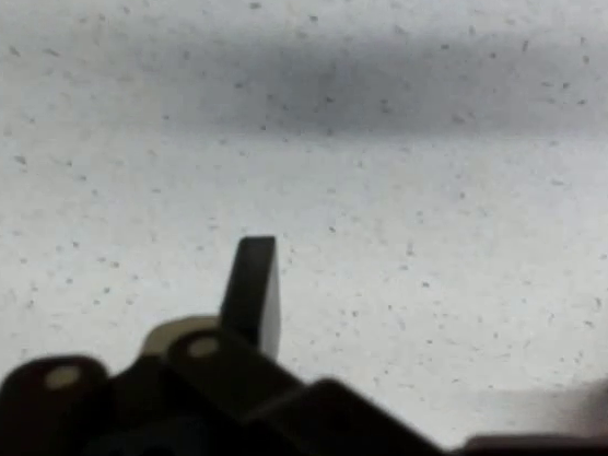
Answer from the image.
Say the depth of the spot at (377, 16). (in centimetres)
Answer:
Close to 21.9 cm.
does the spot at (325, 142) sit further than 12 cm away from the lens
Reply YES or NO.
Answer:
YES
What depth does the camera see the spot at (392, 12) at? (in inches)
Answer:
It's about 8.6 in away.
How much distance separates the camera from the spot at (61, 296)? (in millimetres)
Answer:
Estimated at 302 mm.
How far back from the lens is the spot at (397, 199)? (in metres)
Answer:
0.262 m from the camera.
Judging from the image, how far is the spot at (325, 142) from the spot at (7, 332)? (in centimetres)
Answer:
Estimated: 15.4 cm.
